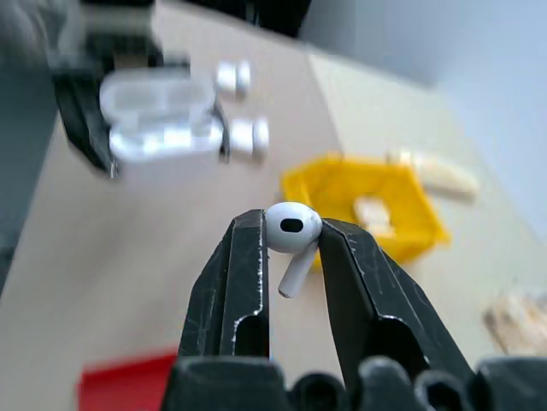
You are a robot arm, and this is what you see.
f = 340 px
camera-to-point x=229, y=271 distance: 6.5 cm.
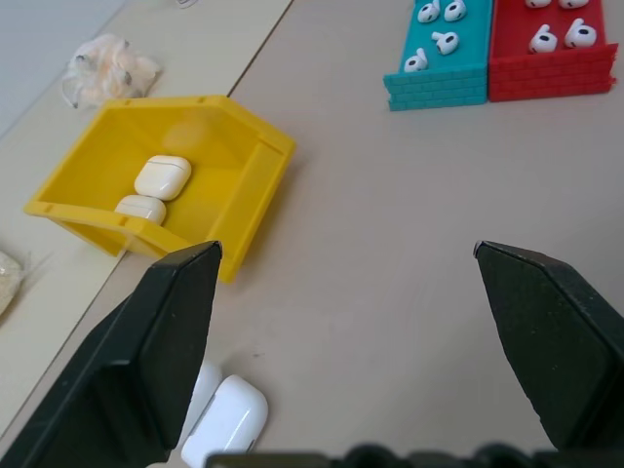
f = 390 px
camera-to-point x=235, y=366 distance: 24.0 cm.
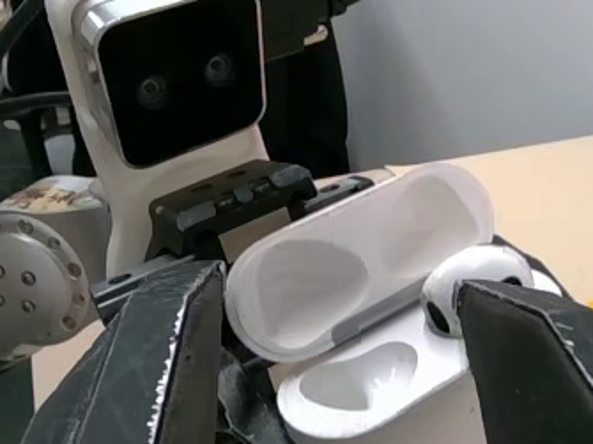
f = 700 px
camera-to-point x=188, y=0 distance: 15.9 cm.
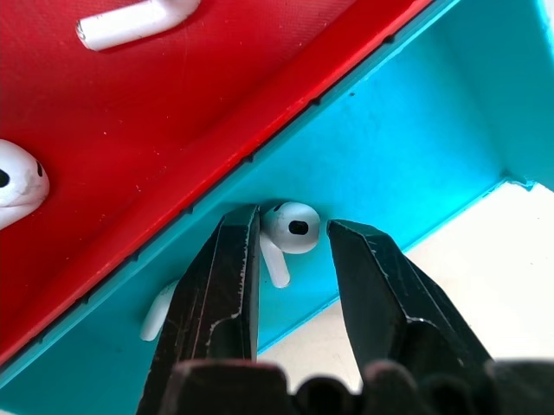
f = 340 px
camera-to-point x=100, y=204 distance: 9.3 cm.
